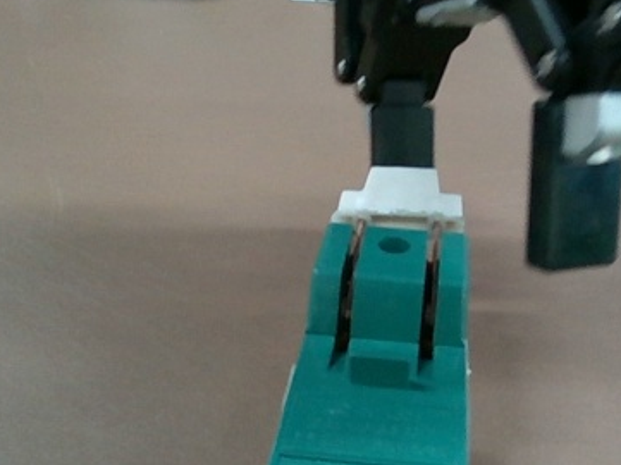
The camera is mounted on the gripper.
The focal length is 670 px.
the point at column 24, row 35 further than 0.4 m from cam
yes

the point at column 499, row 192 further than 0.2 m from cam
yes

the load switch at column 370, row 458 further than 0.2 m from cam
no

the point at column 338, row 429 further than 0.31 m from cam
no

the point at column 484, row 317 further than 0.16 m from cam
yes

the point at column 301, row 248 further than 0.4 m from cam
no

